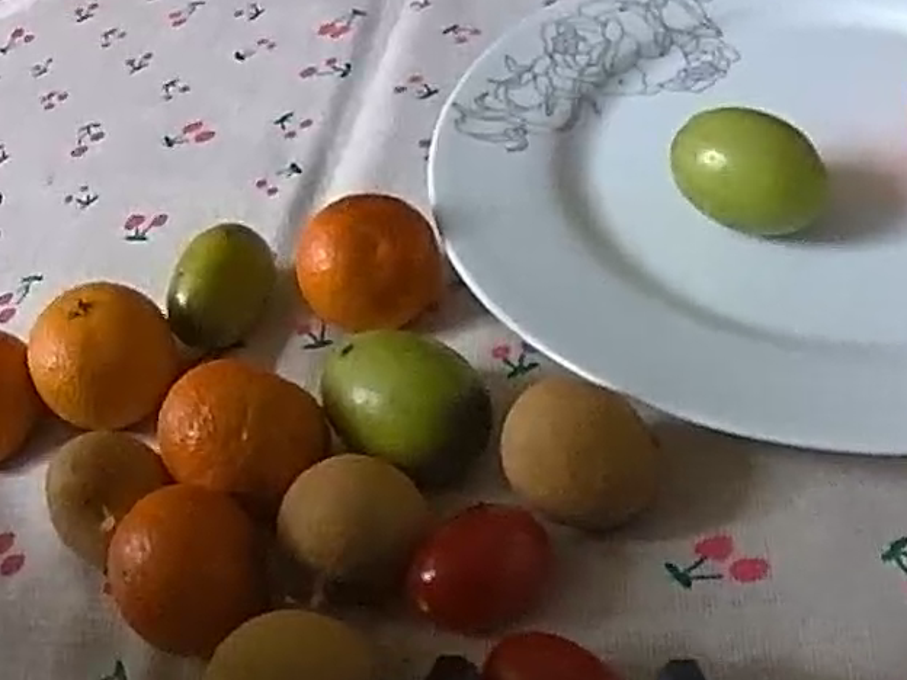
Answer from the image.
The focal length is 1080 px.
Q: If the robot finishes with the green fruit near (x=749, y=172) and moves on to the orange near (x=103, y=355), is its sideways motion in the image to the left or right?
A: Left.
Q: If a robot sorting these two by position mixed up its rule and ordered them right-to-left instead of left-to-right, which comes first, the orange near (x=103, y=355) or the green fruit near (x=749, y=172)?
A: The green fruit.
Q: If pixels are streamed from the bottom row upward, does the orange near (x=103, y=355) arrive before the green fruit near (x=749, y=172)?
A: Yes.
